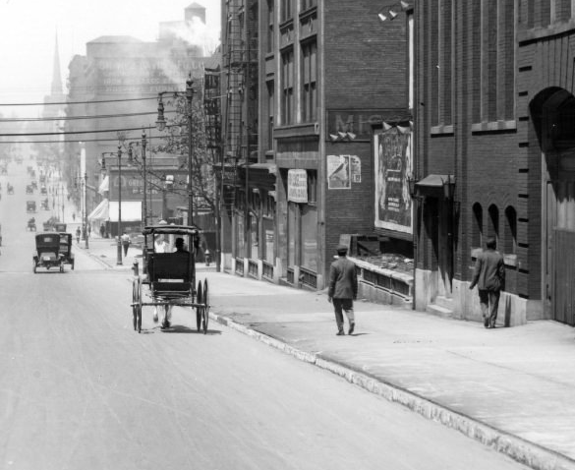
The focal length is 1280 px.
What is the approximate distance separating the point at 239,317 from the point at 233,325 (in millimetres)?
1603

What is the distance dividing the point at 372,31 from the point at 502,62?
14.9 m

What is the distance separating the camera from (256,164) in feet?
184

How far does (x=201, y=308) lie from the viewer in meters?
27.5

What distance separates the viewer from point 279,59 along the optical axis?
50.9m

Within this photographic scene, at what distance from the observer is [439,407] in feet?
49.3

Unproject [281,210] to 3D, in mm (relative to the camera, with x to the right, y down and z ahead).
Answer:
(-236, -960, 50980)

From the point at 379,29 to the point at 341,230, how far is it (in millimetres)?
6704

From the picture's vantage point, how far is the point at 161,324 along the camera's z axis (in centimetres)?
2882

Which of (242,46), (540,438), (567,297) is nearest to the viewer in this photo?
(540,438)

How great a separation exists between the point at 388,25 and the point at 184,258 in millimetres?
17642

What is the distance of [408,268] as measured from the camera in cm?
3633

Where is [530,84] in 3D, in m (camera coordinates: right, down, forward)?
(4.69, -2.91, 24.80)

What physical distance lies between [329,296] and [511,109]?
6.09 metres

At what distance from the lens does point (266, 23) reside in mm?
54643

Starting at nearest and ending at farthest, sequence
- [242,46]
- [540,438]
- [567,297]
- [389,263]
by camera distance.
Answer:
1. [540,438]
2. [567,297]
3. [389,263]
4. [242,46]

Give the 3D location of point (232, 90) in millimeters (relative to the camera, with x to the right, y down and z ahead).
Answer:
(-2670, -6979, 62003)

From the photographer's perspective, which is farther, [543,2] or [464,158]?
[464,158]

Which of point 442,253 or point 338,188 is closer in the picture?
point 442,253

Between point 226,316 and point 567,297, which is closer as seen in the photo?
point 567,297

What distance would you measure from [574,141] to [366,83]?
18197mm

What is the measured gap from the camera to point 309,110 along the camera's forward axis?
45.8 m

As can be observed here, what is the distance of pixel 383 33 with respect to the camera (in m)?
41.9
